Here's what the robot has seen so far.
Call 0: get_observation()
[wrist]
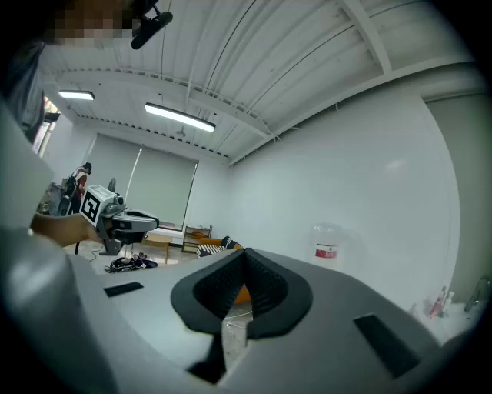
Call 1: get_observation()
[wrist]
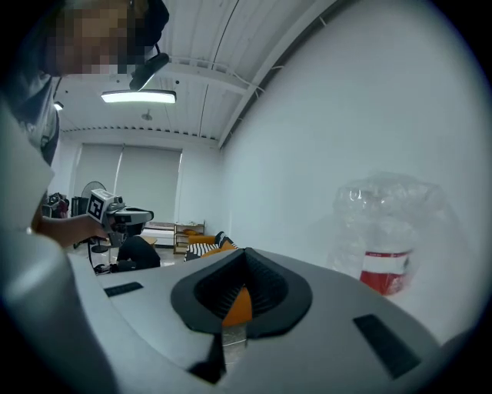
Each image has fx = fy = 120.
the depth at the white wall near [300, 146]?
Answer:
around 0.67 m
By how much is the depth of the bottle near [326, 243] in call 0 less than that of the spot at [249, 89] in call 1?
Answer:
0.40 m
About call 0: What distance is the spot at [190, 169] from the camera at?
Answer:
around 2.98 m
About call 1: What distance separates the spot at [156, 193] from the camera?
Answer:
around 2.33 m
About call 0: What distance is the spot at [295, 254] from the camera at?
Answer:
around 1.15 m
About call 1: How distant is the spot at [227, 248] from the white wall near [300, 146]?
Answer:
around 1.35 m
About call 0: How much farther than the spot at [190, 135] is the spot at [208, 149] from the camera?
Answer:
around 0.55 m
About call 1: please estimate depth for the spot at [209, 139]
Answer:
around 2.62 m
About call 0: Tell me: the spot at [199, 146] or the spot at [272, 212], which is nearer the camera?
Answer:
the spot at [272, 212]
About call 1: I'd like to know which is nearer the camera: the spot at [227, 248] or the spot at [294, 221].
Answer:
the spot at [294, 221]
